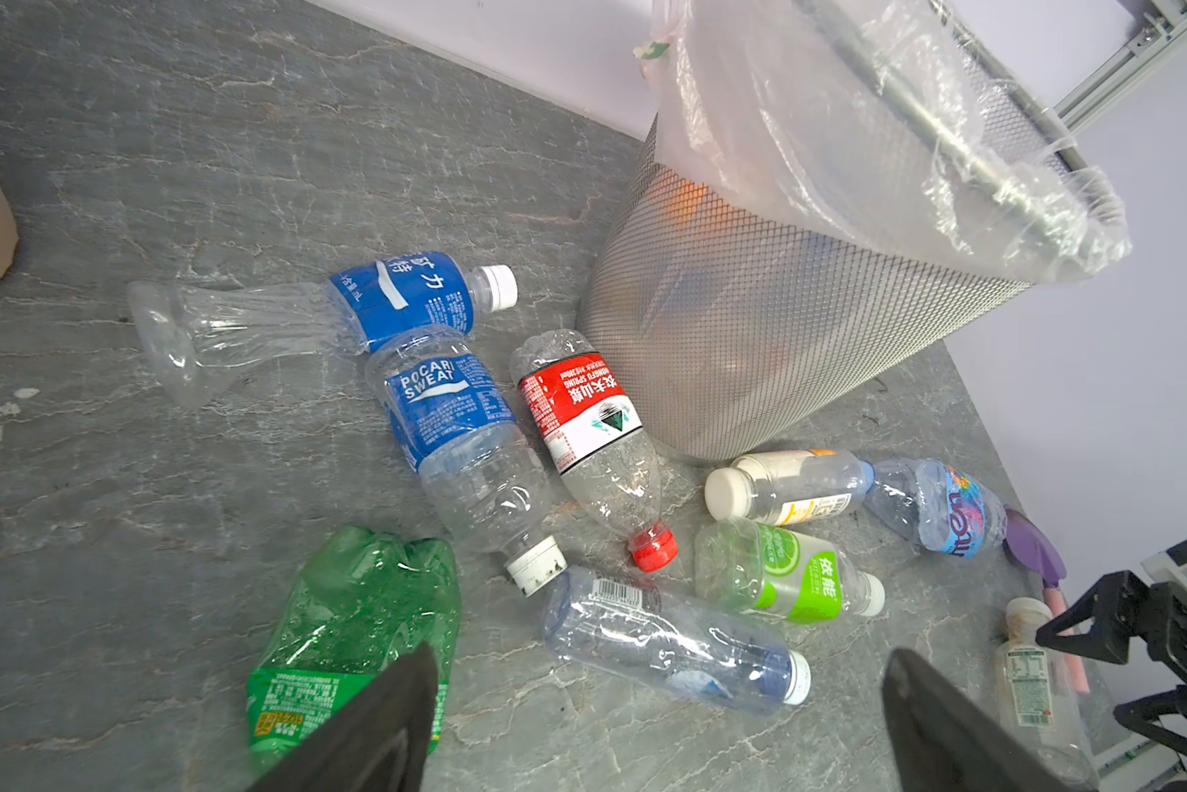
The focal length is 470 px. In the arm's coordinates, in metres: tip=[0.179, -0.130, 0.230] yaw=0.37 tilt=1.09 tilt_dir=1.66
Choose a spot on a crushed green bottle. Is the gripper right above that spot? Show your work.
Crushed green bottle: at (352, 632)
Going straight down, the gripper lands at: (452, 715)
Error right in the picture ~ -0.059 m
Error up in the picture ~ 0.031 m
Picture right, in the arm's axes = (cos(yaw), sin(yaw)) = (cos(0.37), sin(0.37)) = (0.932, 0.362)
Picture up, in the arm's axes = (-sin(yaw), cos(yaw)) = (-0.362, 0.932)
Move = error right * picture right + error up * picture up = -0.059 * (0.932, 0.362) + 0.031 * (-0.362, 0.932) = (-0.066, 0.008) m
Goal = tip + move = (0.179, -0.130) + (-0.066, 0.008) = (0.113, -0.122) m
Length of the move = sqrt((-0.066)**2 + 0.008**2) = 0.066 m
Lined up (within 0.02 m)? 0.066 >= 0.02, so no
